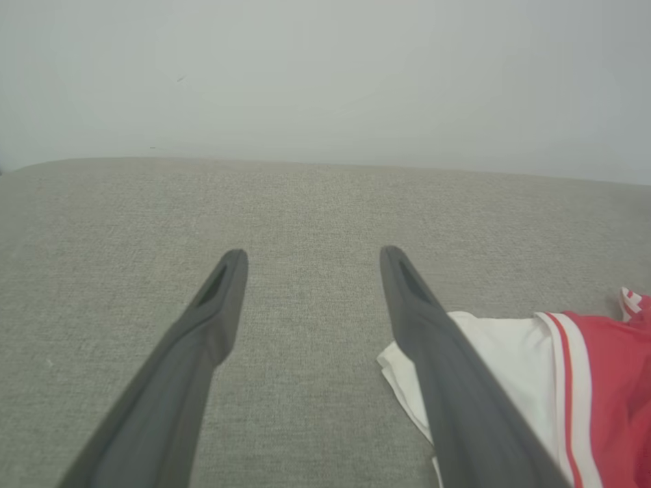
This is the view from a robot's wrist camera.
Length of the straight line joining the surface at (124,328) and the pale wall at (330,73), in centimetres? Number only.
41.9
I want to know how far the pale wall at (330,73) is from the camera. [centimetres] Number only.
47.2
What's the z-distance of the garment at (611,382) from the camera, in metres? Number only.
0.173
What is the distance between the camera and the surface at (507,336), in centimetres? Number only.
20.1
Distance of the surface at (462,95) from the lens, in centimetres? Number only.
49.8
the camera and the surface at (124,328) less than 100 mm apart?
no
